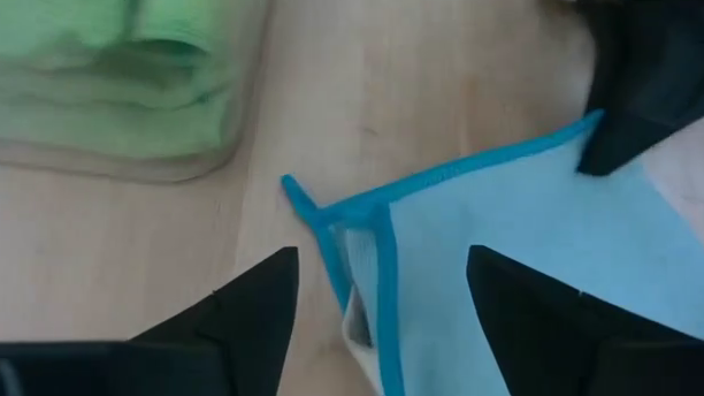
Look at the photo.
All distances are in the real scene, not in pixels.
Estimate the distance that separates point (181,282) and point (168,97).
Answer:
69 mm
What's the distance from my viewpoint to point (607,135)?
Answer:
173 mm
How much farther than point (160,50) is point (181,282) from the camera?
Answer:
25 mm
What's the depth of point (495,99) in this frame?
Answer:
198 mm
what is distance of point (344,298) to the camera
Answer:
150 mm
